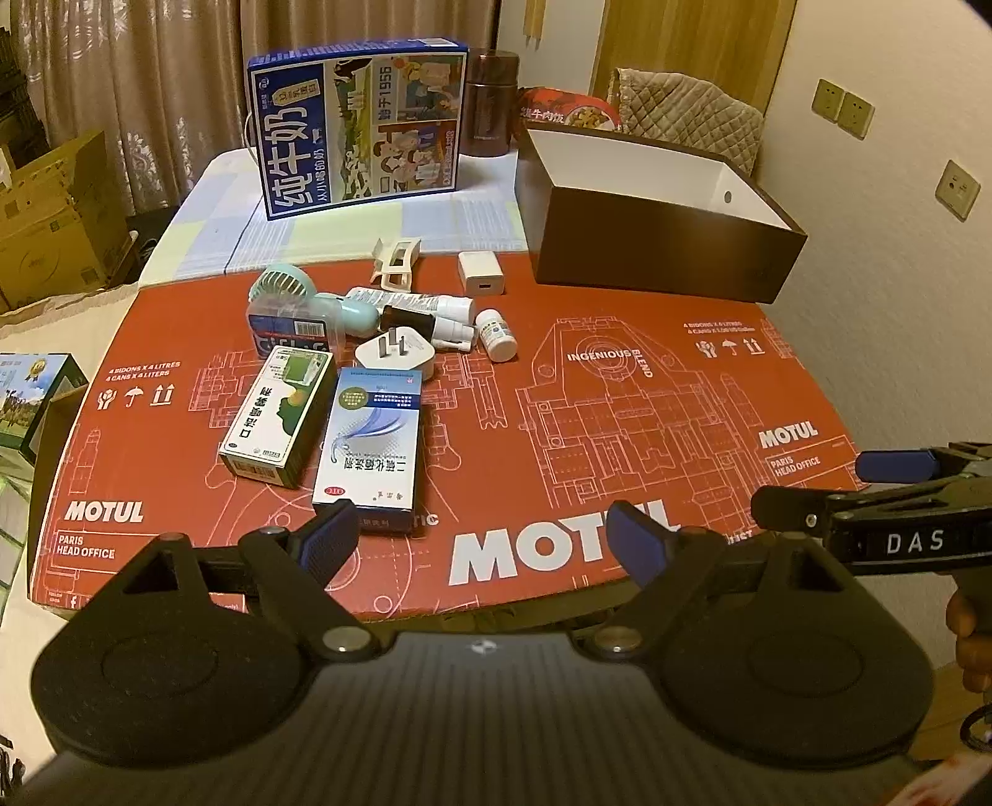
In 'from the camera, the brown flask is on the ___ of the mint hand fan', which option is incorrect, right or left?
left

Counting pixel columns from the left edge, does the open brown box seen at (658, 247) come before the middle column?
no

